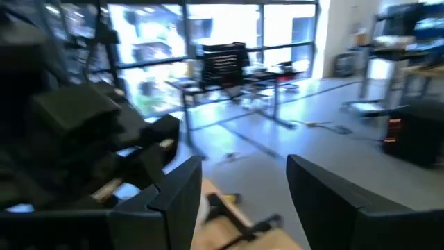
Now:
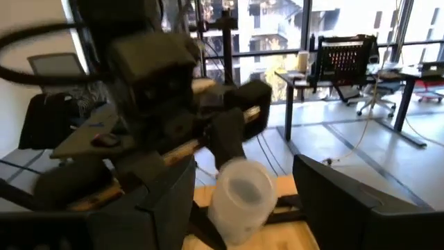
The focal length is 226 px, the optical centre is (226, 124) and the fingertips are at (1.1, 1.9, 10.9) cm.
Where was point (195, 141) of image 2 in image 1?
[118, 179]
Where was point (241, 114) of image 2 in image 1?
[159, 145]
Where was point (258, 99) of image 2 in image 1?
[171, 132]
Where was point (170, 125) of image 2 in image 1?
[96, 167]
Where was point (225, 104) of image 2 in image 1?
[141, 138]
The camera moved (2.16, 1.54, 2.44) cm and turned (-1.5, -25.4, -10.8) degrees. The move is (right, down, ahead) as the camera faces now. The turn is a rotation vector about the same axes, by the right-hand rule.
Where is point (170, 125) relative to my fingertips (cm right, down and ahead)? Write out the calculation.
Match in image 1: (96, 167)
Lens distortion: small
With the camera's turn undone = (96, 167) rotated by (1.5, 25.4, 10.8) degrees = (204, 143)
Shift in x = 204 − 170 = 34 px
Pixels from centre = 204 − 226 = -22 px
Depth = (focal length × move right − pixels from centre × move ahead) ÷ shift = (226 × 2.16 − (-22) × 2.44) ÷ 34 = (488.16 − (-53.68)) ÷ 34 = 541.84 ÷ 34 = 15.9 cm
Right of the camera = (x − centre x) × depth ÷ focal length = (170 − 226) × 15.9 ÷ 226 = -3.9 cm
Down from the camera = (y − centre y) × depth ÷ focal length = (125 − 124) × 15.9 ÷ 226 = 0.1 cm
Offset = (right, down, depth) − fingertips = (-3.9, 0.1, 15.9) − (1.1, 1.9, 10.9) = (-5.0, -1.8, 5.0) cm
Would the fingertips close on that exact spot? no
